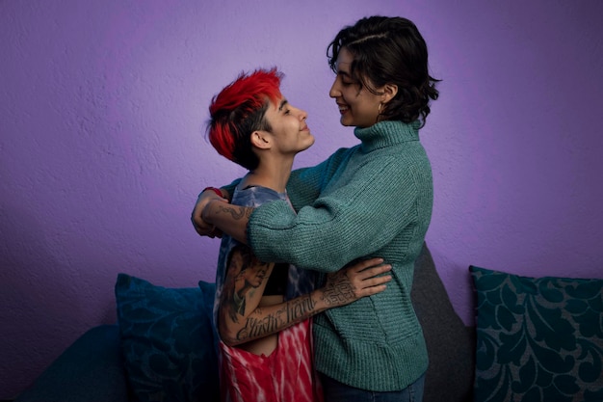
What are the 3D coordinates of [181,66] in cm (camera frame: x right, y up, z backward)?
(-46, 51, -215)

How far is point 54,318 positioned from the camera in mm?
2254

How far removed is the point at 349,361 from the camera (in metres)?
1.25

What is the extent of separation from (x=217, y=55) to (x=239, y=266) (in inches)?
45.5

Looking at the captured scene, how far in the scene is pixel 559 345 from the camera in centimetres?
206

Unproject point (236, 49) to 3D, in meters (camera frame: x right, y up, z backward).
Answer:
(-0.25, 0.58, -2.18)

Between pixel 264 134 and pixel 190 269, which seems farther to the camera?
pixel 190 269

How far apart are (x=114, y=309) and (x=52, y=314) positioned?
0.24 metres

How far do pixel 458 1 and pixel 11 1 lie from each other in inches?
67.1

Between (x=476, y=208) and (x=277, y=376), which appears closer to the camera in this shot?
(x=277, y=376)

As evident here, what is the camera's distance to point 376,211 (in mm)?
1158

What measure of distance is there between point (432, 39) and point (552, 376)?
135 cm

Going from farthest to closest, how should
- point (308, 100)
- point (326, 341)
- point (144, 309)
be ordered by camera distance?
point (308, 100) > point (144, 309) > point (326, 341)

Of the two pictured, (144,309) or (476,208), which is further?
(476,208)

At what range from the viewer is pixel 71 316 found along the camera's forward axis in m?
2.26

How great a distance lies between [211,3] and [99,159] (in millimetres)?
731

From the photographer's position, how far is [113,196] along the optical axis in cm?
218

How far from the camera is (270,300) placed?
4.44 ft

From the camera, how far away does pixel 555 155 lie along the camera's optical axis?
234 centimetres

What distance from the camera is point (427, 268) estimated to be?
215 centimetres

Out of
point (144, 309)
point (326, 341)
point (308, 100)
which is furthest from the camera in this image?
point (308, 100)

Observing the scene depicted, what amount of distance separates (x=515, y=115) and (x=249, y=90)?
1380mm

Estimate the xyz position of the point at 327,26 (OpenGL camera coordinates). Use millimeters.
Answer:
(104, 687, -2225)
